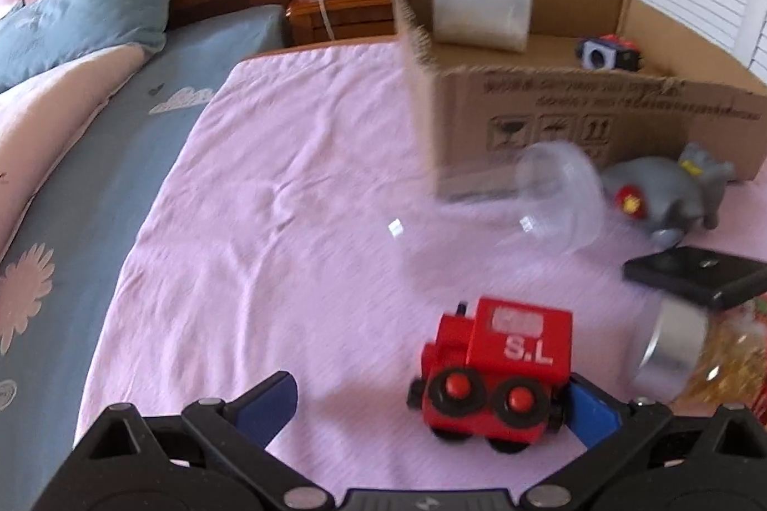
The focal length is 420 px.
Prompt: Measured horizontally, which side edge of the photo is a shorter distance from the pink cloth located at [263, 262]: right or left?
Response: Left

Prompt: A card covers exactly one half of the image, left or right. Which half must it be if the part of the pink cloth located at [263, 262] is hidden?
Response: Left

